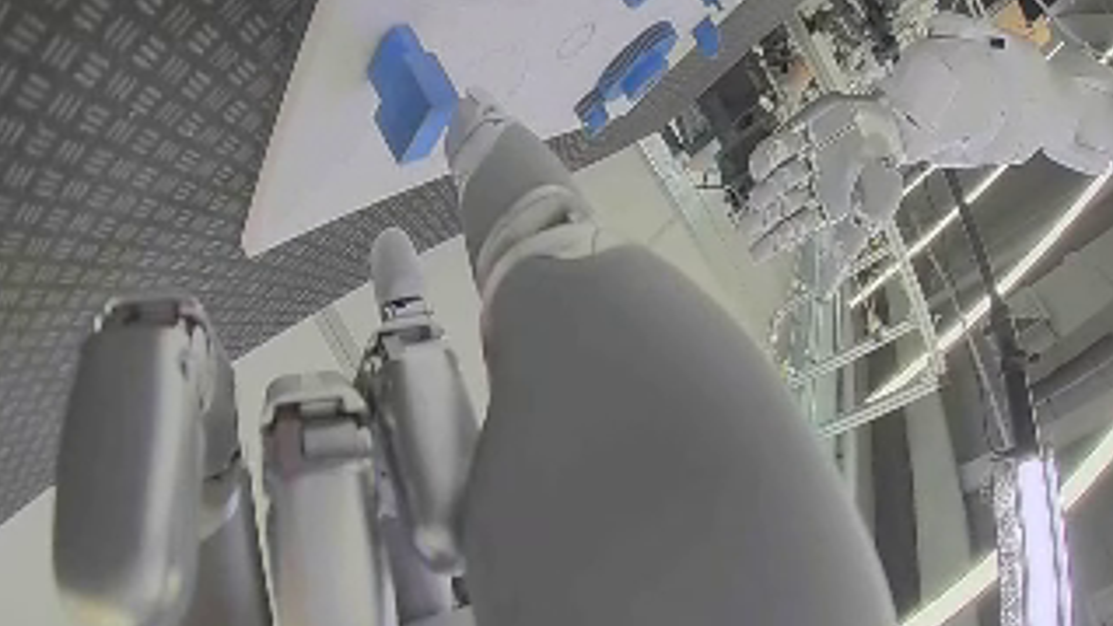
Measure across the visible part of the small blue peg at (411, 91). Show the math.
Actual span ~ 2.0 cm
Opposite edges: (376, 109), (445, 75)
Span in pixels = sqrt((445 - 376)**2 + (109 - 75)**2) = 77 px
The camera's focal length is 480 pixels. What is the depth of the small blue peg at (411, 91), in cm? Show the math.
Distance from the camera = focal length * actual span / span in pixels = 480 * 2.0 / 77 = 12.5 cm
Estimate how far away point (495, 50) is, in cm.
16.9
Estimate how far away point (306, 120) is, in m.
0.13
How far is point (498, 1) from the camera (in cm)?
13.8
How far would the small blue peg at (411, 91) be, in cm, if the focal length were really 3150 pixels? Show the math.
Distance from the camera = focal length * actual span / span in pixels = 3150 * 2.0 / 77 = 81.8 cm
